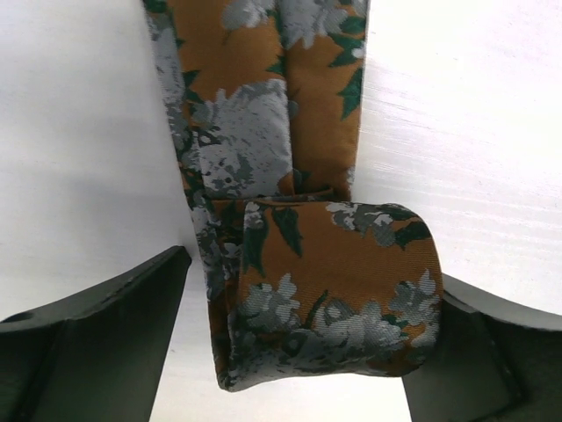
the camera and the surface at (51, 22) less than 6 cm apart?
No.

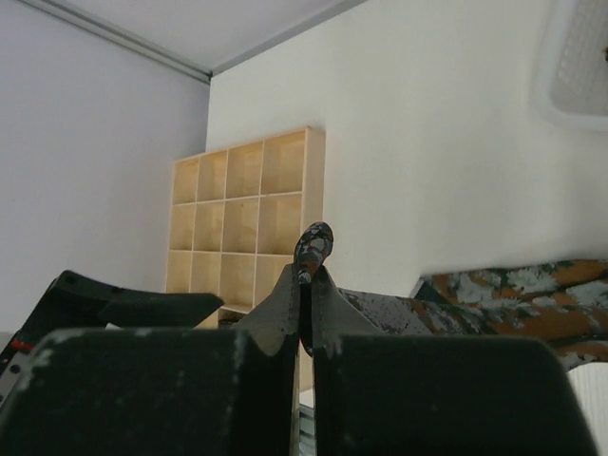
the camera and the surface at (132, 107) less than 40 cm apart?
No.

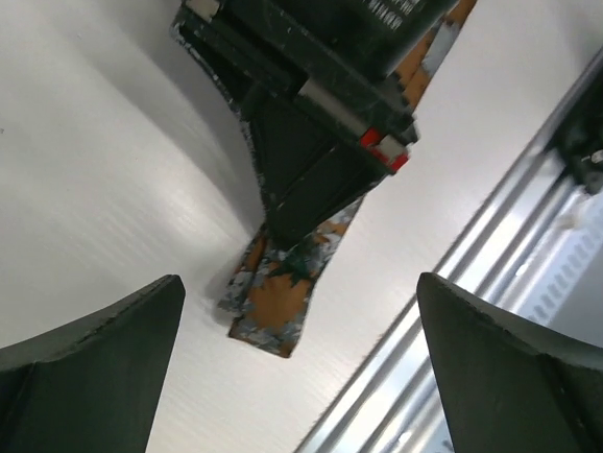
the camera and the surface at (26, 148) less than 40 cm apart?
Yes.

